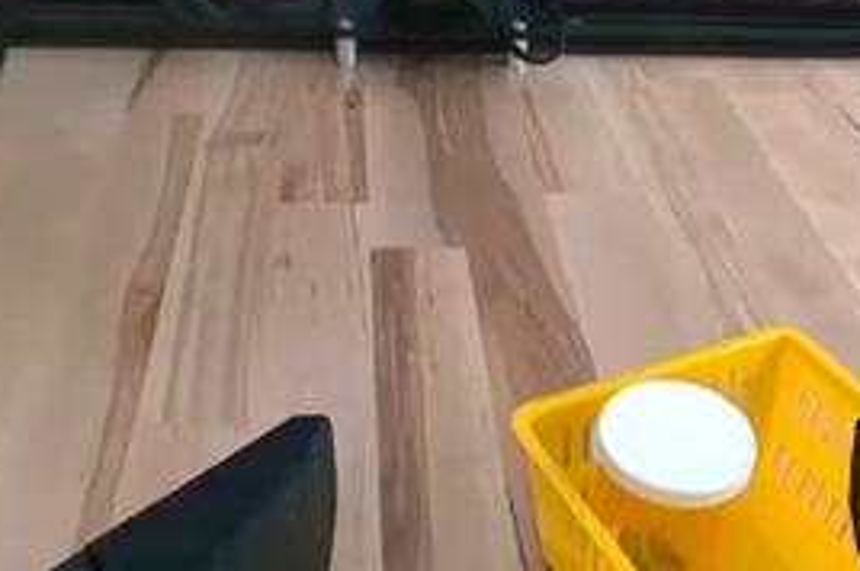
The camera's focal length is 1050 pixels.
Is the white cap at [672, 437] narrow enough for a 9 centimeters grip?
Yep.
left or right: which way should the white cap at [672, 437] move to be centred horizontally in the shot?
left
